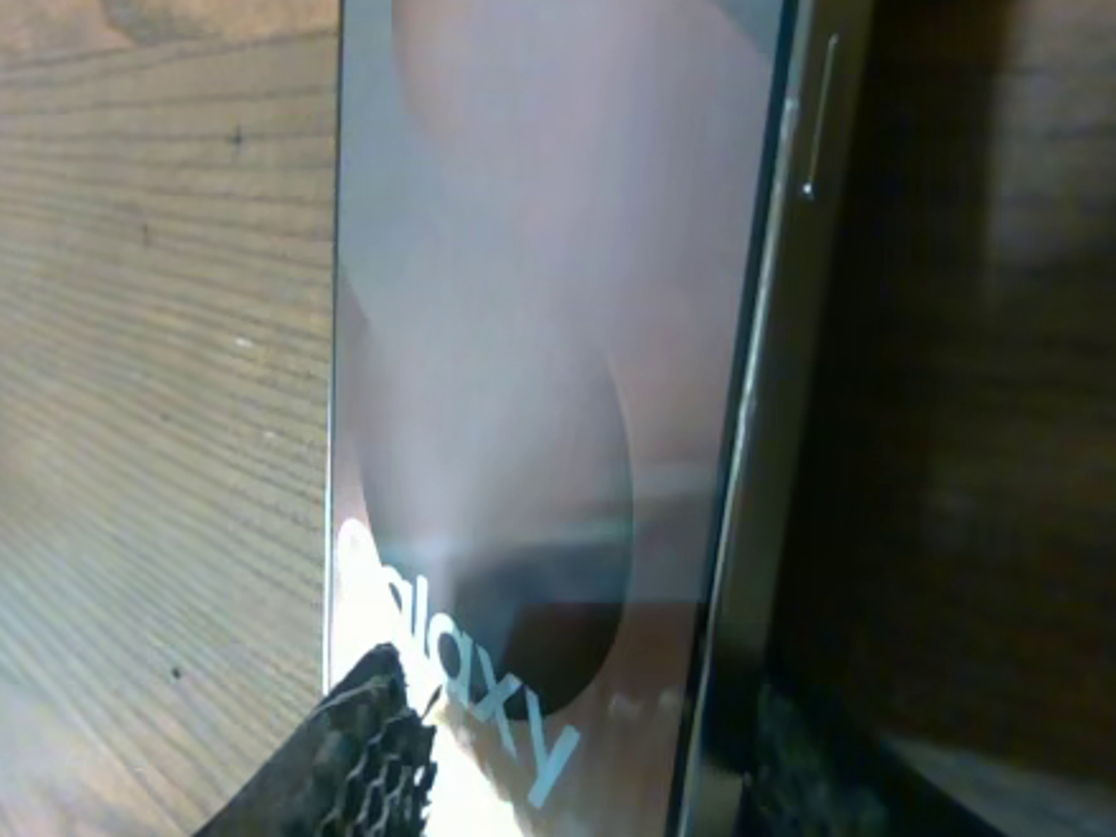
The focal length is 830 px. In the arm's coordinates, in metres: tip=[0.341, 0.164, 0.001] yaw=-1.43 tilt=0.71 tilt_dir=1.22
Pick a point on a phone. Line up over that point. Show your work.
Phone: pixel (596, 95)
Spot straight below the gripper: (545, 709)
Gap right in the picture ≈ 0.008 m
Gap up in the picture ≈ 0.066 m
Picture right, in the arm's axes = (cos(yaw), sin(yaw)) = (cos(-1.43), sin(-1.43)) = (0.140, -0.990)
Picture up, in the arm's axes = (-sin(yaw), cos(yaw)) = (0.990, 0.140)
Move = gap right × picture right + gap up × picture up = 0.008 × (0.140, -0.990) + 0.066 × (0.990, 0.140) = (0.066, 0.001) m
New position = tip + move = (0.341, 0.164) + (0.066, 0.001) = (0.407, 0.165) m
Distance to move = √(0.066² + 0.001²) = 0.066 m
Lined up to begin with (within 0.02 m)? 0.066 ≥ 0.02, so no
